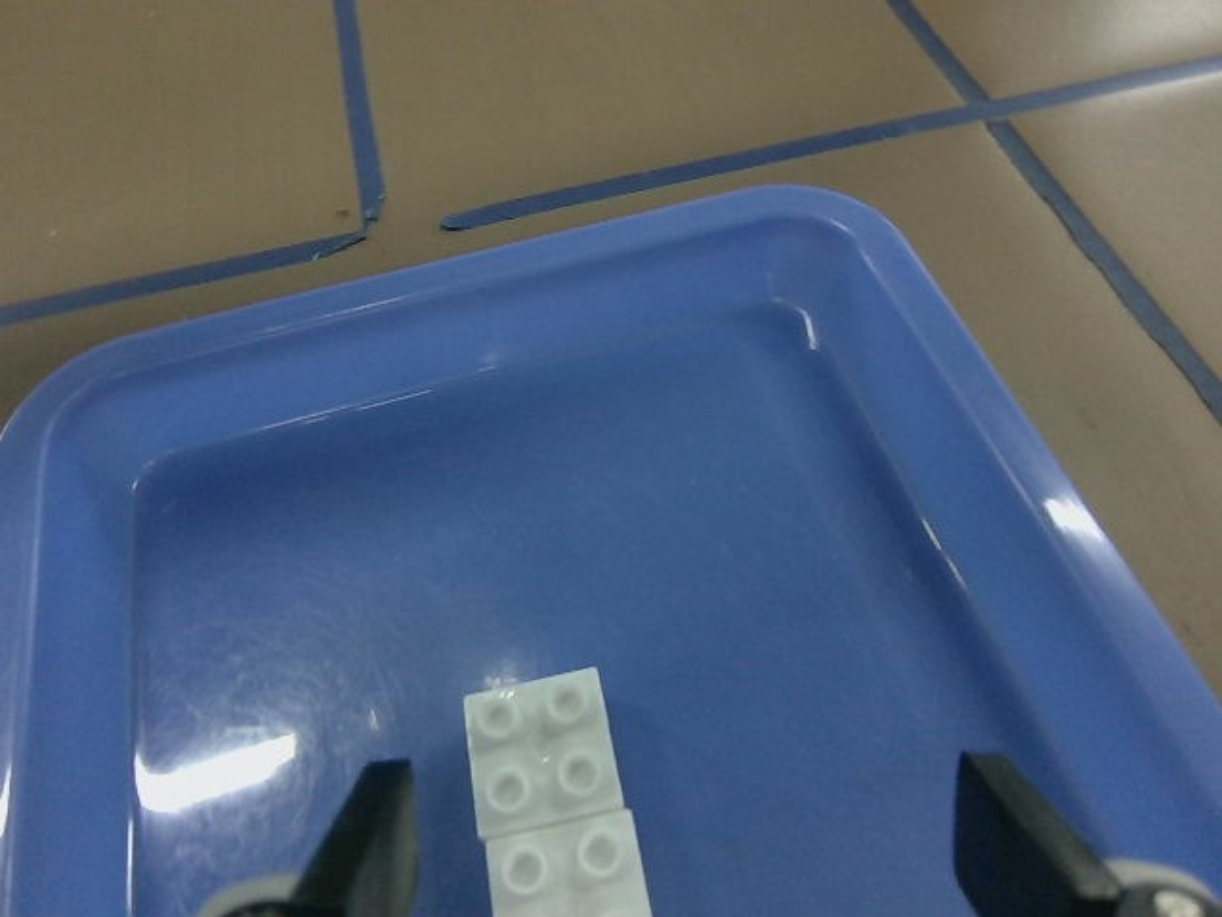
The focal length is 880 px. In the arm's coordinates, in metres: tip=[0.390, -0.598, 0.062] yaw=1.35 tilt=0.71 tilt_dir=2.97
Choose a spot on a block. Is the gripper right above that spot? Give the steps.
Block: at (541, 753)
Where the gripper would land: (681, 849)
Gap right in the image: about -0.030 m
Gap up in the image: about 0.017 m
Image right, in the arm's axes = (cos(yaw), sin(yaw)) = (cos(1.35), sin(1.35)) = (0.219, 0.976)
Image up, in the arm's axes = (-sin(yaw), cos(yaw)) = (-0.976, 0.219)
Move = gap right * image right + gap up * image up = -0.030 * (0.219, 0.976) + 0.017 * (-0.976, 0.219) = (-0.023, -0.026) m
Goal = tip + move = (0.390, -0.598) + (-0.023, -0.026) = (0.367, -0.624) m
Length of the move = sqrt((-0.023)^2 + (-0.026)^2) = 0.035 m
Lined up (within 0.02 m)? 0.035 >= 0.02, so no
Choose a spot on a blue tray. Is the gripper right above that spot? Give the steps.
Blue tray: at (697, 449)
Where the gripper would land: (681, 849)
Gap right in the image: about 0.011 m
Gap up in the image: about 0.109 m
Image right, in the arm's axes = (cos(yaw), sin(yaw)) = (cos(1.35), sin(1.35)) = (0.219, 0.976)
Image up, in the arm's axes = (-sin(yaw), cos(yaw)) = (-0.976, 0.219)
Move = gap right * image right + gap up * image up = 0.011 * (0.219, 0.976) + 0.109 * (-0.976, 0.219) = (-0.104, 0.035) m
Goal = tip + move = (0.390, -0.598) + (-0.104, 0.035) = (0.286, -0.563) m
Length of the move = sqrt((-0.104)^2 + 0.035^2) = 0.110 m
Lined up (within 0.02 m)? 0.110 >= 0.02, so no
